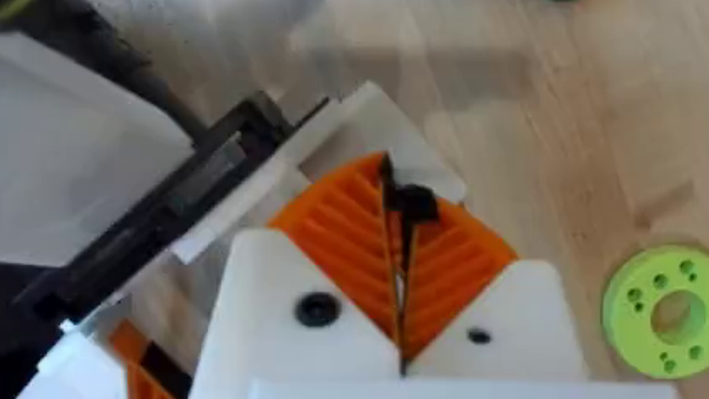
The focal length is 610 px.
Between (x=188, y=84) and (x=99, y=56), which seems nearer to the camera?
(x=99, y=56)

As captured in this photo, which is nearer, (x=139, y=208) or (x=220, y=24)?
(x=139, y=208)

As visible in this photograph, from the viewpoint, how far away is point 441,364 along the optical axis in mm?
136

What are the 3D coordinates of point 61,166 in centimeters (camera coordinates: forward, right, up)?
(15.9, -7.4, 0.9)

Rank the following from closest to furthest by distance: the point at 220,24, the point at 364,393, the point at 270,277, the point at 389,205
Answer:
1. the point at 364,393
2. the point at 270,277
3. the point at 389,205
4. the point at 220,24

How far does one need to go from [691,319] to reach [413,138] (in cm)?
30.0

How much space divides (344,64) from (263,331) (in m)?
0.266

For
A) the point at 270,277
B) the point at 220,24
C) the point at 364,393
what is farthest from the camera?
the point at 220,24

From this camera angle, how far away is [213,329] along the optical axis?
0.455 ft

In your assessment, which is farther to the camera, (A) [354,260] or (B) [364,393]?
(A) [354,260]

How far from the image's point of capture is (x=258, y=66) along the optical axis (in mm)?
377

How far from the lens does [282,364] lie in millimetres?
129

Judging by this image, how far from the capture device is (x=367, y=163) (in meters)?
0.183

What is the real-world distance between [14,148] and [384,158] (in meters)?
0.095

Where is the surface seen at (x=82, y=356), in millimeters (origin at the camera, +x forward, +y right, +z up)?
(227, -96, -55)

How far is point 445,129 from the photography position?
1.267ft

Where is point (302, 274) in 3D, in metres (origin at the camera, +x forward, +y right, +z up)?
(0.150, -0.012, -0.018)

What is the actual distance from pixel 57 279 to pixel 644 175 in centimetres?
34.5

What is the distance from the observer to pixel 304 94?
0.381m

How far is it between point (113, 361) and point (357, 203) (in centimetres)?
11.7

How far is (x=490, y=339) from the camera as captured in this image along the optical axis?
14.4 centimetres

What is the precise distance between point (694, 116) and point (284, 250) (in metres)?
0.337

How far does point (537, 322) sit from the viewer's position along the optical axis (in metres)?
0.147
